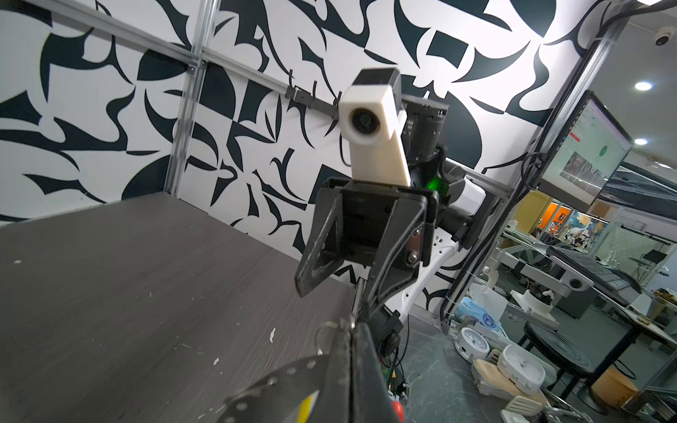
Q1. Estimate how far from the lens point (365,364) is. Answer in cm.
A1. approx. 7.5 centimeters

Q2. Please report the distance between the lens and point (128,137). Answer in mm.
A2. approx. 691 millimeters

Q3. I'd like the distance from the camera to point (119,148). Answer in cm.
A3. approx. 68.3 centimeters

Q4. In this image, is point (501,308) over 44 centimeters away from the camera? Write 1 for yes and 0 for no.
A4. 1

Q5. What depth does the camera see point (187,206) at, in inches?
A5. approx. 32.1 inches

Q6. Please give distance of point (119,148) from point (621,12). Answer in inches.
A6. approx. 50.2 inches

